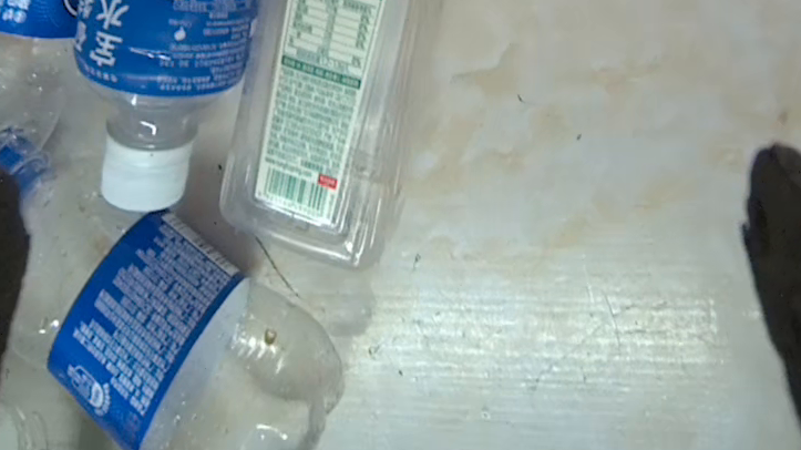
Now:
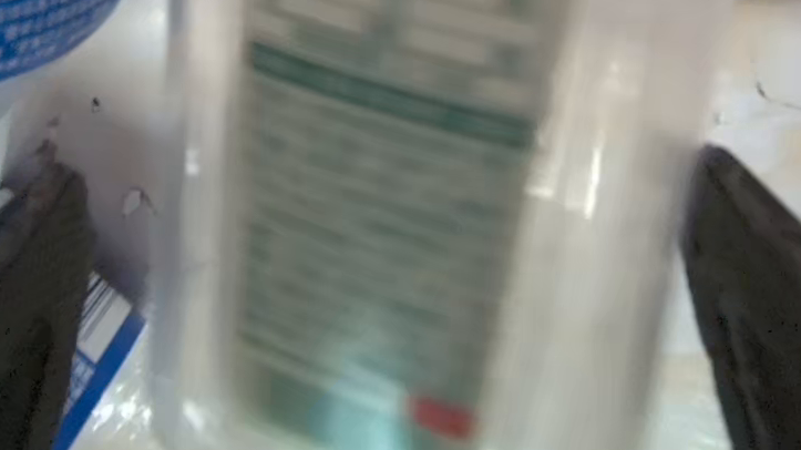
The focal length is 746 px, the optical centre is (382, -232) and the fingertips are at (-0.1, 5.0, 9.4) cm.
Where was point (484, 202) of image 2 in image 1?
[346, 105]
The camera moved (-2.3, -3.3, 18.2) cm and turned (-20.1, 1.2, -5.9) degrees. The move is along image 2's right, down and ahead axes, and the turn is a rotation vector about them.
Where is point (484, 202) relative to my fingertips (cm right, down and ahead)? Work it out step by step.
In image 1: (346, 105)
Lens distortion: small
With the camera's turn undone = (346, 105) rotated by (20.1, -1.2, 5.9) degrees = (315, -182)
Disparity in y = -182 − 202 = -384 px
Pixels from centre = -182 − (-232) = 50 px
Depth = (focal length × move down − pixels from centre × move ahead) ÷ disparity = (746 × (-3.3) − 50 × 18.2) ÷ (-384) = (-2461.8 − 910) ÷ (-384) = -3371.8 ÷ (-384) = 8.8 cm
Right of the camera ≈ 1.2 cm
Down from the camera ≈ 4.8 cm
Offset = (right, down, depth) − fingertips = (1.2, 4.8, 8.8) − (-0.1, 5.0, 9.4) = (1.3, -0.2, -0.6) cm
Would the fingertips close on that exact spot? yes
